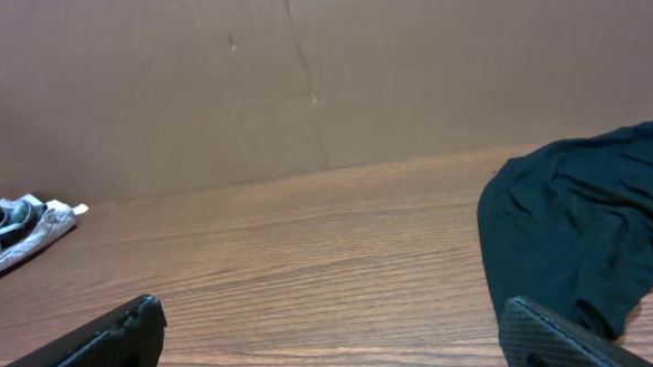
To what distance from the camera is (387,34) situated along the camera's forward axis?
527 mm

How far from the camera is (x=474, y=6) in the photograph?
1.626 ft

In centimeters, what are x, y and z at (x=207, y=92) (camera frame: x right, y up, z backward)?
(-19.7, 15.1, -60.0)

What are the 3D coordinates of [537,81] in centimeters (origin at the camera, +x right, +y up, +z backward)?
(31.6, 15.2, -53.4)

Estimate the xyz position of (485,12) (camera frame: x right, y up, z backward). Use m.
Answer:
(0.221, 0.238, -0.498)

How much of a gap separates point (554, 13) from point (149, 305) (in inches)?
23.51

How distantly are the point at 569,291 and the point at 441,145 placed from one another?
0.34m

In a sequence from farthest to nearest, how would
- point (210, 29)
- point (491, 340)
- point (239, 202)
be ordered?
point (239, 202), point (210, 29), point (491, 340)

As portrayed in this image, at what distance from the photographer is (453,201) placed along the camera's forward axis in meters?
0.47

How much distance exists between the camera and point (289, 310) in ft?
1.18

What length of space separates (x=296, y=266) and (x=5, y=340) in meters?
0.34

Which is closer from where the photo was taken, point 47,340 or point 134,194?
point 47,340

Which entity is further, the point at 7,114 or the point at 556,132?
the point at 7,114

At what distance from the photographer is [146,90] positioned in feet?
2.00

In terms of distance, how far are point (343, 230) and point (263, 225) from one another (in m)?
0.12

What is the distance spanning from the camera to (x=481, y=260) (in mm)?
363

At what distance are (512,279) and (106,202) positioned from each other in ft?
2.46

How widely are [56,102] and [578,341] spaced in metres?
0.79

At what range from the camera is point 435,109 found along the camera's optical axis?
57.4 centimetres

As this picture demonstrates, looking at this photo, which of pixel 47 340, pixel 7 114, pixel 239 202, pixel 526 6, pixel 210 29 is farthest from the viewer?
pixel 7 114

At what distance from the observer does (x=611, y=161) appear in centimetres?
46.0

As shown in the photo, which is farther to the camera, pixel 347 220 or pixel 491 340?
pixel 347 220

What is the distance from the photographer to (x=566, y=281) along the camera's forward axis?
0.31 meters
